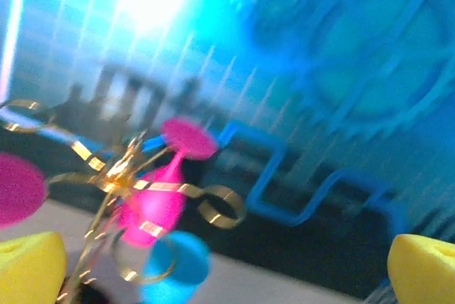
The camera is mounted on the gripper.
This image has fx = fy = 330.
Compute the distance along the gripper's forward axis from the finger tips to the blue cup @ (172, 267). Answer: 223 mm
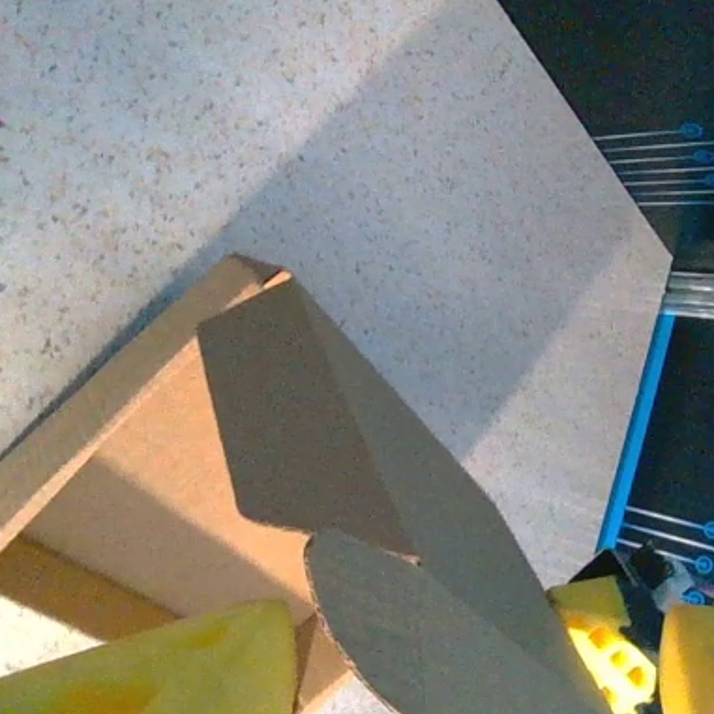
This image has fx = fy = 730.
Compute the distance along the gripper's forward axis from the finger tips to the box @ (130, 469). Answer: 186 mm
